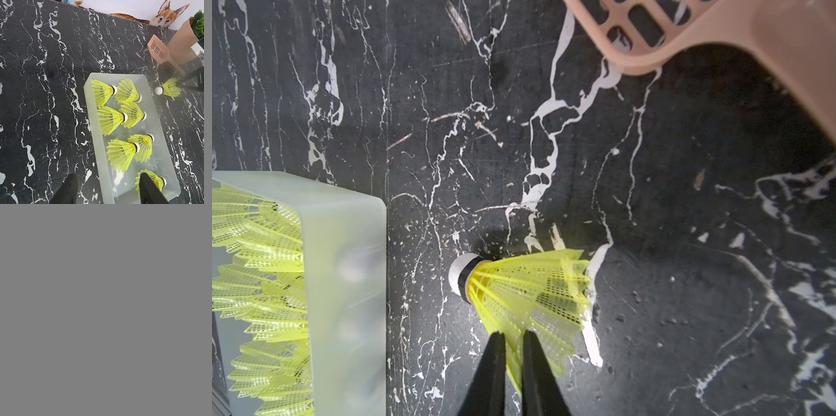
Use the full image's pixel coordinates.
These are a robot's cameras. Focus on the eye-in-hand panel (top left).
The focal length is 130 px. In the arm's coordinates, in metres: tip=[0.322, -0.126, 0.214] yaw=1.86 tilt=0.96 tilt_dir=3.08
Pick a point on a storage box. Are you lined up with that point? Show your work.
Storage box: at (129, 202)
Going straight down, the gripper lands at: (64, 171)
Gap right in the picture ~ 0.146 m
Gap up in the picture ~ -0.062 m
Picture right, in the arm's axes = (cos(yaw), sin(yaw)) = (cos(1.86), sin(1.86)) = (-0.285, 0.958)
Picture up, in the arm's axes = (-sin(yaw), cos(yaw)) = (-0.958, -0.285)
Move = gap right * picture right + gap up * picture up = 0.146 * (-0.285, 0.958) + (-0.062) * (-0.958, -0.285) = (0.018, 0.158) m
Target = tip + move = (0.322, -0.126) + (0.018, 0.158) = (0.340, 0.032) m
Length of the move = sqrt(0.018**2 + 0.158**2) = 0.159 m
Lined up (within 0.02 m)? 0.159 >= 0.02, so no
